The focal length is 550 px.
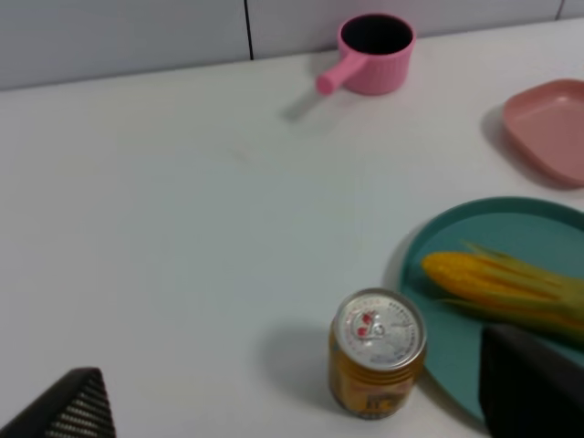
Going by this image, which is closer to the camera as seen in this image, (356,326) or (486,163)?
(356,326)

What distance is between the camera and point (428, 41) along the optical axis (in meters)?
0.712

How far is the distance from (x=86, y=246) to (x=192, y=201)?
107 millimetres

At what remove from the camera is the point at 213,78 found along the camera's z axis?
2.251ft

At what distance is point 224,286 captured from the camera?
48.7 centimetres

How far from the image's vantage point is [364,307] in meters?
0.378

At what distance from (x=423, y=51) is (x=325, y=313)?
39.7cm

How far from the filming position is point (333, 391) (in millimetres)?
408

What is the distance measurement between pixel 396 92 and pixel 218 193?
0.248m

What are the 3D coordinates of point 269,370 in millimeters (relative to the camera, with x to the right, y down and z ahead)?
(-16, 120, 434)

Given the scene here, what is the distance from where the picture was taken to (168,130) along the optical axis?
0.626 m

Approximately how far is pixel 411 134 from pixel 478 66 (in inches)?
5.96

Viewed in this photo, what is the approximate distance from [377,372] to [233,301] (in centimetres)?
16.2

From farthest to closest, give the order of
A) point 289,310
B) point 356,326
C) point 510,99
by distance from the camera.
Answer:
1. point 510,99
2. point 289,310
3. point 356,326

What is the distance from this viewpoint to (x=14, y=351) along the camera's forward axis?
0.455 metres

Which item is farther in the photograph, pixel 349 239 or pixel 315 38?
pixel 315 38

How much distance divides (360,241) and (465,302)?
4.21 inches

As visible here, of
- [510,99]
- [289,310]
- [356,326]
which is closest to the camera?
[356,326]

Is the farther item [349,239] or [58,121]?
[58,121]

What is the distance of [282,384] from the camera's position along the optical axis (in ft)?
1.397

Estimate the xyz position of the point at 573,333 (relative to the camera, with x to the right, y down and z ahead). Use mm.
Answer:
(215, 89, 424)

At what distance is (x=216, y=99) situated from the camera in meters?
0.658

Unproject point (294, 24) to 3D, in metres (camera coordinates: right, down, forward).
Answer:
(0.005, -0.233, 0.676)
